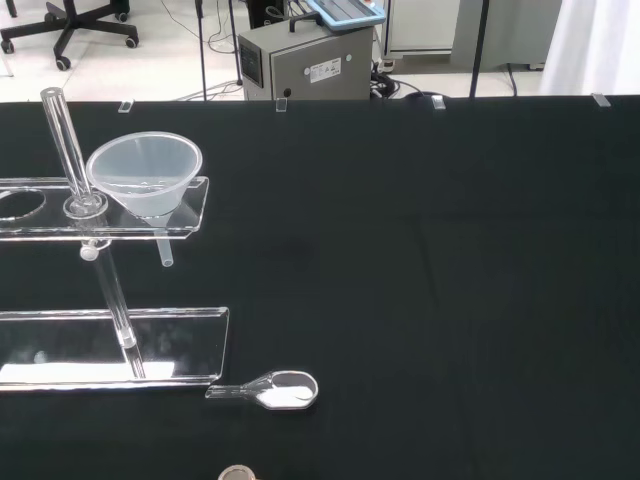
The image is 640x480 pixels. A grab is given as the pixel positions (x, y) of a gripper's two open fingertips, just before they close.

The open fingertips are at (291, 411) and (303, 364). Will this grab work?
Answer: Yes

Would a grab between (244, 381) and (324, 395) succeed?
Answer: Yes

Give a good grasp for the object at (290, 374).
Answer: [[270, 361], [301, 415]]

